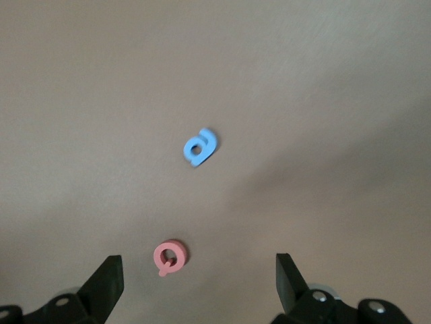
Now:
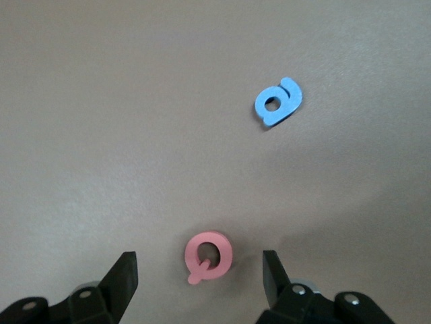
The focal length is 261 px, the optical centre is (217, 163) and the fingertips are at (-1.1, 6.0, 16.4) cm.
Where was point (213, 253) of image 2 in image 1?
[171, 256]
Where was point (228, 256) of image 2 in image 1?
[182, 256]
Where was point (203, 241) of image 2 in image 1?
[164, 248]
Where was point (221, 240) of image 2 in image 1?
[177, 246]
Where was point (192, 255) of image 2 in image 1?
[159, 258]
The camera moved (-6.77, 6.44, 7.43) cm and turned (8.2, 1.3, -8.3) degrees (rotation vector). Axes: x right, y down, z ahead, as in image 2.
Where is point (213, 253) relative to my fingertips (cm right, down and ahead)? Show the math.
Match in image 1: (171, 256)
Lens distortion: small
Corrected for the turn = (171, 256) rotated by (-8.2, -1.3, 8.3) degrees = (145, 292)
Parallax in x = 145 - 213 = -68 px
Pixels from centre = 145 - 217 = -72 px
Depth = (focal length · move right - pixels from centre · move ahead) / parallax = (261 · (-6.77) - (-72) · 7.43) / (-68) = (-1766.97 - (-534.96)) / (-68) = -1232.01 / (-68) = 18.1 cm
Right of the camera = (x - centre x) · depth / focal length = (213 - 217) · 18.1 / 261 = -0.3 cm
Down from the camera = (y - centre y) · depth / focal length = (253 - 163) · 18.1 / 261 = 6.2 cm
Offset = (right, down, depth) - fingertips = (-0.3, 6.2, 18.1) - (-1.1, 6.0, 16.4) = (0.8, 0.2, 1.7) cm
Would closing now pinch that exact spot? no
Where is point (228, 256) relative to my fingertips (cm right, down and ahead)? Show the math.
Match in image 1: (182, 256)
Lens distortion: small
Corrected for the turn = (182, 256) rotated by (-8.2, -1.3, 8.3) degrees = (157, 294)
Parallax in x = 157 - 228 = -71 px
Pixels from centre = 157 - 217 = -60 px
Depth = (focal length · move right - pixels from centre · move ahead) / parallax = (261 · (-6.77) - (-60) · 7.43) / (-71) = (-1766.97 - (-445.8)) / (-71) = -1321.17 / (-71) = 18.6 cm
Right of the camera = (x - centre x) · depth / focal length = (228 - 217) · 18.6 / 261 = 0.8 cm
Down from the camera = (y - centre y) · depth / focal length = (256 - 163) · 18.6 / 261 = 6.6 cm
Offset = (right, down, depth) - fingertips = (0.8, 6.6, 18.6) - (-1.1, 6.0, 16.4) = (1.9, 0.6, 2.2) cm
Would closing now pinch that exact spot? no
